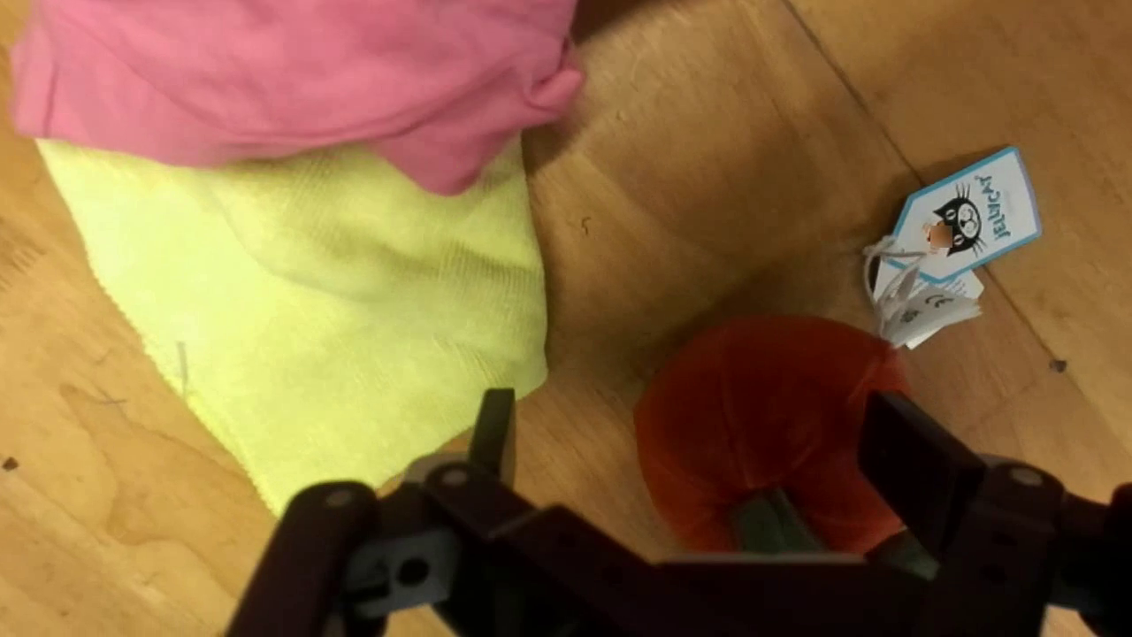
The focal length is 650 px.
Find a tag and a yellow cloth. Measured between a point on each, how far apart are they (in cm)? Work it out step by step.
Tag: at (968, 218), depth: about 21.2 cm
Yellow cloth: at (394, 333), depth: about 20.9 cm
Offset across the image: about 19.1 cm
Depth offset = 21.2 - 20.9 = 0.3 cm
Total distance = sqrt(offset across the image^2 + depth offset^2) = sqrt(19.1^2 + 0.3^2) = 19.1 cm
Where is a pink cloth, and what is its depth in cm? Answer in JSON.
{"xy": [195, 82], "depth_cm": 14.0}
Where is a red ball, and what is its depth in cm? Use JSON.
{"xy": [748, 414], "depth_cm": 17.4}
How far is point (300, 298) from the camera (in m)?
0.211
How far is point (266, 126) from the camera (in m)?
0.139
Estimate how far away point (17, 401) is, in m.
0.231
